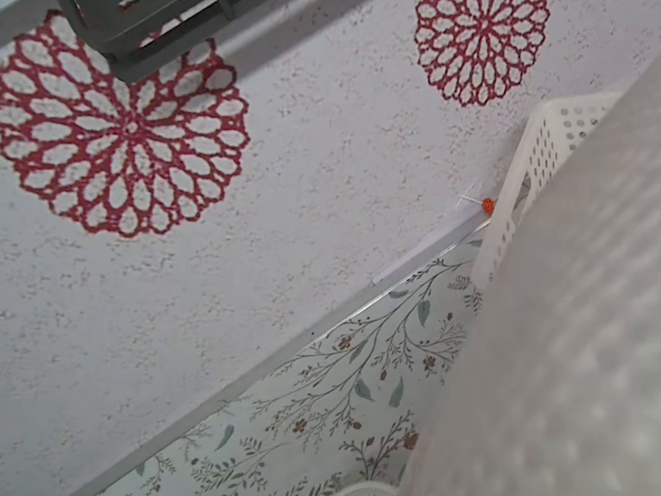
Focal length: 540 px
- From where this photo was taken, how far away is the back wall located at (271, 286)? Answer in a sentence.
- The distance from the camera to the back wall located at (271, 286) is 65.4 cm.
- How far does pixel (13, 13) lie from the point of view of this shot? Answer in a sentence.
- Pixel (13, 13) lies at roughly 47.2 cm from the camera.
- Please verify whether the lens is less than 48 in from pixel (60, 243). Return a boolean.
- true
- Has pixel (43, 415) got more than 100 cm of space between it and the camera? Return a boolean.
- false
